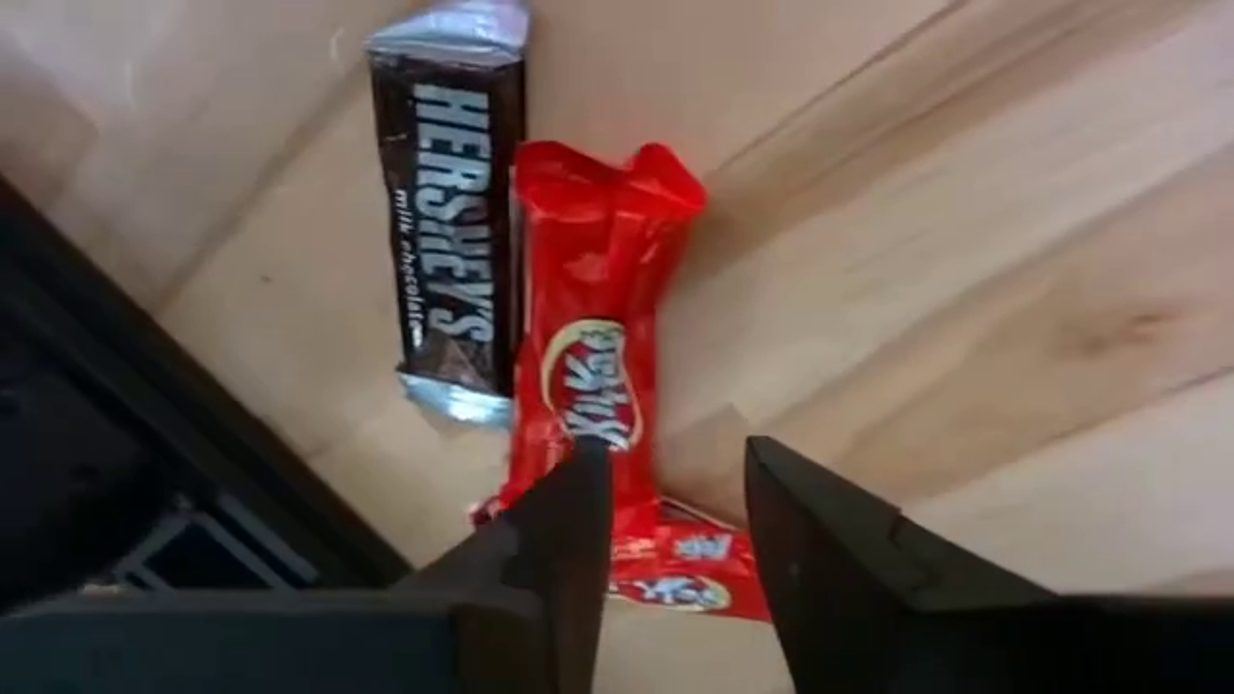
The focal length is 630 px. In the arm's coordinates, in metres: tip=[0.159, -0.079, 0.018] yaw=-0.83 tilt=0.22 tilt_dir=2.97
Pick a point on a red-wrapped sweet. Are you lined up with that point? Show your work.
Red-wrapped sweet: pixel (589, 367)
Spot straight below the gripper: (693, 377)
Offset right in the image ≈ -0.019 m
Offset up in the image ≈ 0.008 m
Image right, in the arm's axes = (cos(yaw), sin(yaw)) = (cos(-0.83), sin(-0.83)) = (0.675, -0.738)
Image up, in the arm's axes = (-sin(yaw), cos(yaw)) = (0.738, 0.675)
Move = offset right × image right + offset up × image up = -0.019 × (0.675, -0.738) + 0.008 × (0.738, 0.675) = (-0.007, 0.019) m
Goal = tip + move = (0.159, -0.079) + (-0.007, 0.019) = (0.152, -0.060) m
Distance to move = √((-0.007)² + 0.019²) = 0.02025 m
Lined up (within 0.02 m)? 0.02025 ≥ 0.02, so no
